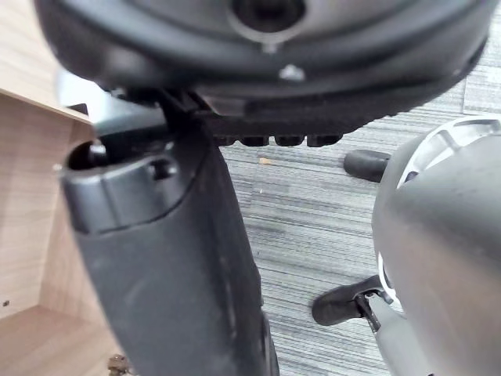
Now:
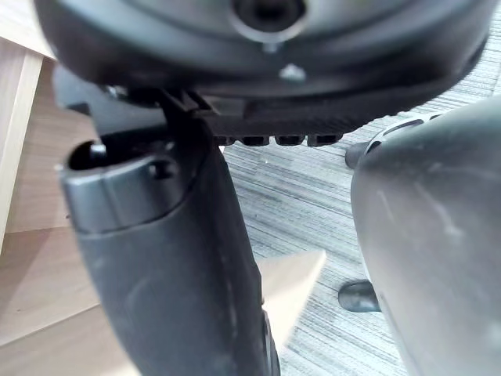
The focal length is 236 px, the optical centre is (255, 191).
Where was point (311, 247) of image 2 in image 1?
[327, 277]
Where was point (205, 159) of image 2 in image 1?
on the gripper
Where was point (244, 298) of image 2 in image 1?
on the gripper
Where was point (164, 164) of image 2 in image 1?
on the gripper
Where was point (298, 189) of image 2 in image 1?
[301, 215]
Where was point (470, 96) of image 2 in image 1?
[445, 106]
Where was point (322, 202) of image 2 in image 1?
[329, 225]
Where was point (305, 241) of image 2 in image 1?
[319, 271]
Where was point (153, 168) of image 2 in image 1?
on the gripper
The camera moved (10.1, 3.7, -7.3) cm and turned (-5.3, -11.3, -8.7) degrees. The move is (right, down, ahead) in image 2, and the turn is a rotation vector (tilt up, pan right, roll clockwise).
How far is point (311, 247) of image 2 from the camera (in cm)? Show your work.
Same point in image 1: (327, 277)
Lens distortion: small
Without the rotation = (327, 277) rotated by (5.3, 11.3, 8.7) degrees = (365, 272)
Shift in x = 365 - 311 = 54 px
Pixels from centre = 365 - 255 = 110 px
Depth = (focal length * move right - pixels from centre * move ahead) / shift = (236 * 10.1 - 110 * (-7.3)) / 54 = (2383.6 - (-803)) / 54 = 3186.6 / 54 = 59.0 cm
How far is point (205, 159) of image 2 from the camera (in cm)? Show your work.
Same point in image 1: it moves with the camera, so can't triangulate
Depth: about 6.0 cm
